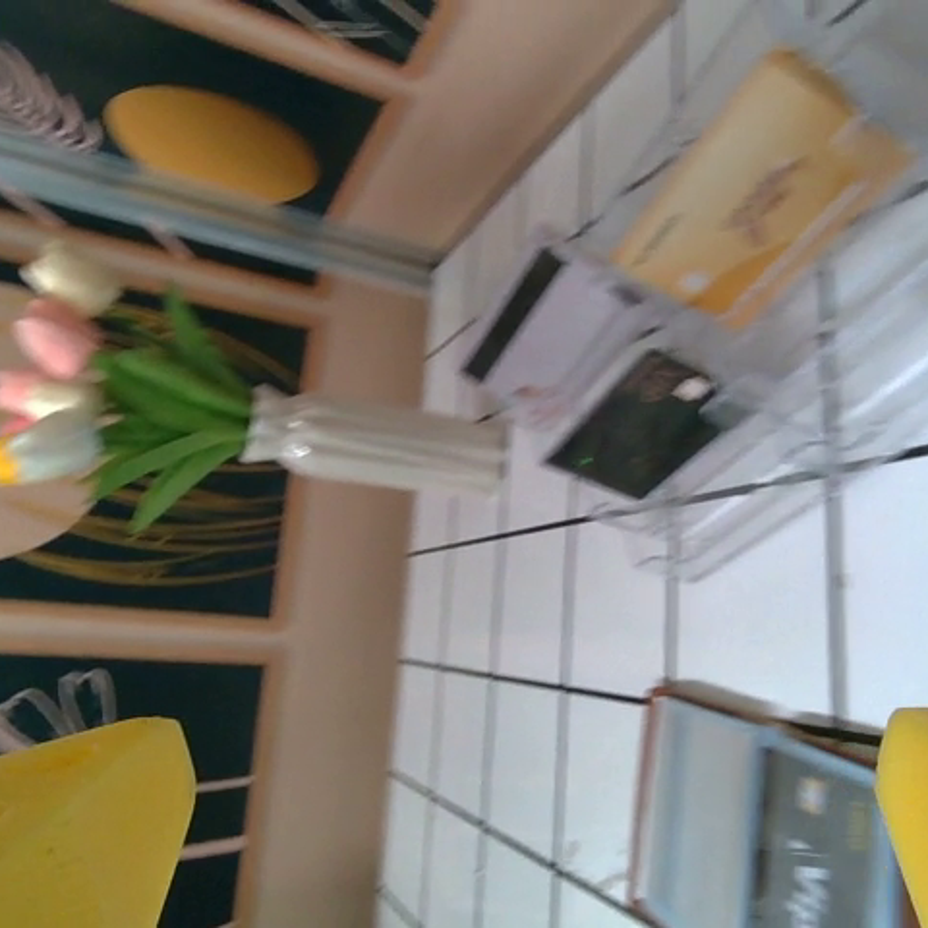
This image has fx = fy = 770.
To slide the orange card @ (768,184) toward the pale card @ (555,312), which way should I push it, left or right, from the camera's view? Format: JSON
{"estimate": "left"}
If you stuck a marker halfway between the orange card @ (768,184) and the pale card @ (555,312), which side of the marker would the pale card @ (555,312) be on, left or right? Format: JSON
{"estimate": "left"}
